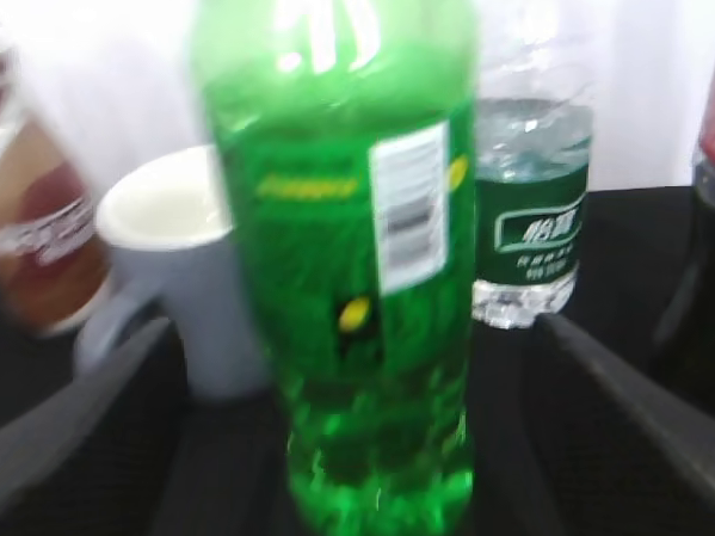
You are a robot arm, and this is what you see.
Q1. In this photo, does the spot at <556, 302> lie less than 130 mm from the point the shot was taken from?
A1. no

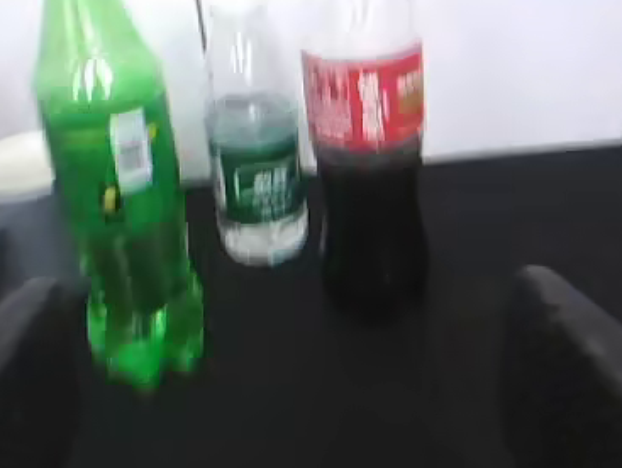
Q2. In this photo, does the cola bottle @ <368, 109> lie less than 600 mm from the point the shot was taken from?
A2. yes

